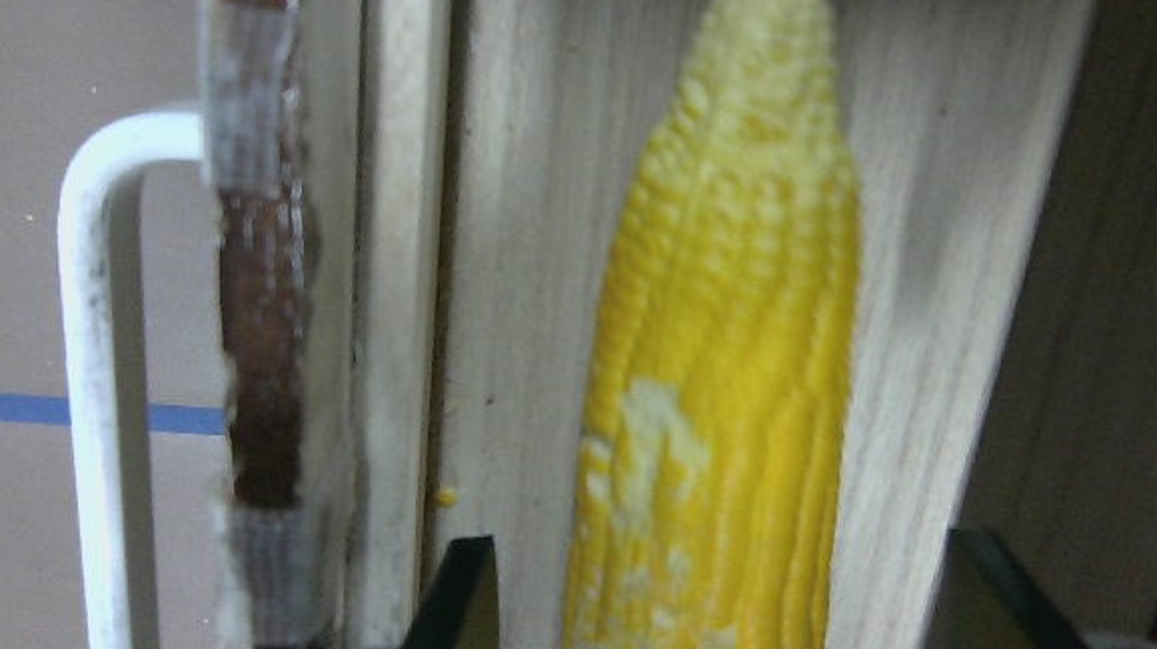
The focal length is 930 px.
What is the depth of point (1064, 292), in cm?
20.1
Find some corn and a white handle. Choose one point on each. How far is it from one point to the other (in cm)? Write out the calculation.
Corn: pixel (716, 402), depth ≈ 13.9 cm
White handle: pixel (100, 268), depth ≈ 14.0 cm
Difference in the image plane ≈ 9.5 cm
Depth difference = 14.0 - 13.9 = 0.1 cm
Straight-line distance = sqrt(difference in the image plane^2 + depth difference^2) = sqrt(9.5^2 + 0.1^2) = 9.5 cm
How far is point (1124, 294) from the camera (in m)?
0.203
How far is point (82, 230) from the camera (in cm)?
13.7
